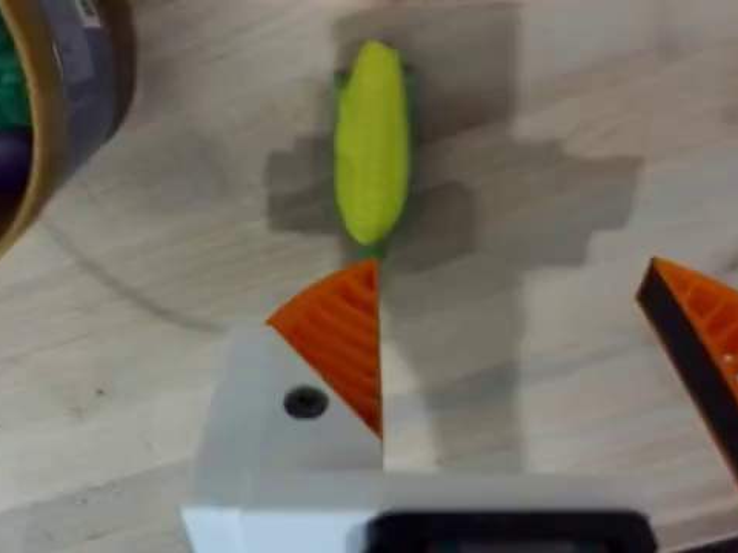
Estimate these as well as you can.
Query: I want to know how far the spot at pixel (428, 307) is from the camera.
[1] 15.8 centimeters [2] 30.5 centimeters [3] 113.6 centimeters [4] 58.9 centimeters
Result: 2
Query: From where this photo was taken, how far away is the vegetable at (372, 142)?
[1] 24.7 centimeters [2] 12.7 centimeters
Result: 1
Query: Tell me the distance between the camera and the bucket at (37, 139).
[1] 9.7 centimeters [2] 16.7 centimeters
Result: 2
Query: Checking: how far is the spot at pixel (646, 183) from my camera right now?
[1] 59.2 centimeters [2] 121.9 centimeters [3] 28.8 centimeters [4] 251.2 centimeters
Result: 3
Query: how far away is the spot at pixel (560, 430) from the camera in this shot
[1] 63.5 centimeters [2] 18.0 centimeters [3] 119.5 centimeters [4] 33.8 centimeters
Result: 4
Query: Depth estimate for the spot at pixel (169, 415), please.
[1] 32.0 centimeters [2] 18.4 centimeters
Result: 1
